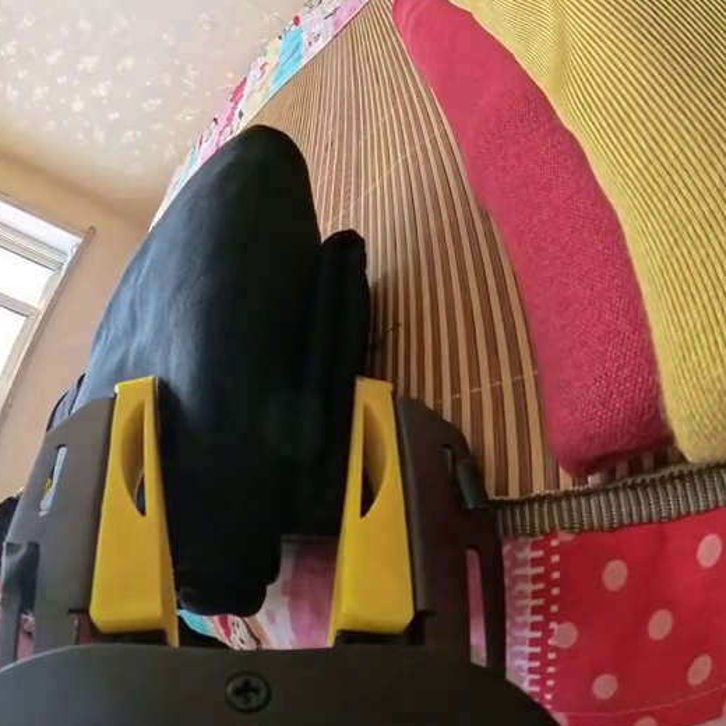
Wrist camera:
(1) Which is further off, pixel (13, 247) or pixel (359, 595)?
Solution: Pixel (13, 247)
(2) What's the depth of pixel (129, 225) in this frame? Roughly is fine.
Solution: Approx. 1.8 m
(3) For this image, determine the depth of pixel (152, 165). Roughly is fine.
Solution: Approx. 1.6 m
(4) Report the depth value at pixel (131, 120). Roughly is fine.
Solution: Approx. 1.4 m
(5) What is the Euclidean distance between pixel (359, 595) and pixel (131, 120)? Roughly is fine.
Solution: Approx. 2.0 m
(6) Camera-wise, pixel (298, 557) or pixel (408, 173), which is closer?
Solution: Pixel (298, 557)
